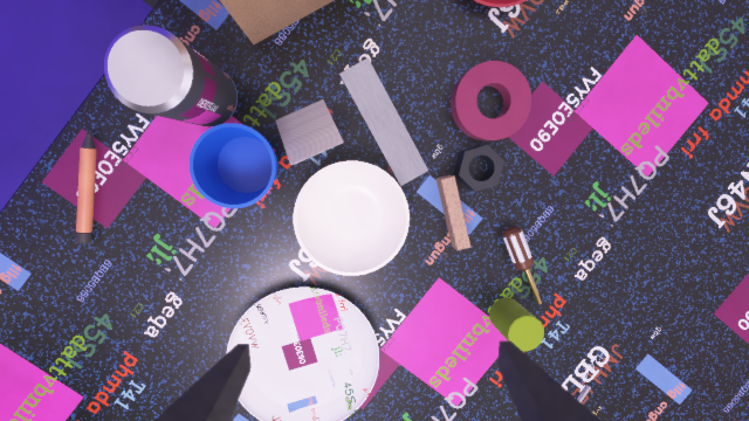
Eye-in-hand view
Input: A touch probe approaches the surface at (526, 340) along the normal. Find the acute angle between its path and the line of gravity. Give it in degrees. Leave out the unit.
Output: 0
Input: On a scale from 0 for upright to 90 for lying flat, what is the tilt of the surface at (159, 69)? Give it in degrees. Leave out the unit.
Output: 90
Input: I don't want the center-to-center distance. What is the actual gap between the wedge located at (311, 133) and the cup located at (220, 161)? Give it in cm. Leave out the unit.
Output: 0.9
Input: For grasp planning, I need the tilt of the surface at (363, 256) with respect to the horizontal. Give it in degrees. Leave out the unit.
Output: 43
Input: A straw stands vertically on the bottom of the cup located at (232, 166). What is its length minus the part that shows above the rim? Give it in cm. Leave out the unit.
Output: 5.2
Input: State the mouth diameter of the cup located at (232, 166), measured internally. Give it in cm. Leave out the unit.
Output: 6.2
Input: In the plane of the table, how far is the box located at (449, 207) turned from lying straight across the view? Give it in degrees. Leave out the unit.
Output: 76
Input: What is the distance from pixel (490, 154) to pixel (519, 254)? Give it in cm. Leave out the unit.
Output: 9.9
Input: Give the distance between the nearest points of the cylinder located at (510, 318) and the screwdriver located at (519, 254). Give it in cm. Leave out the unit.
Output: 1.4
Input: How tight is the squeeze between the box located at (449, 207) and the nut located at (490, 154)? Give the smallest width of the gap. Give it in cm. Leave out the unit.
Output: 0.4
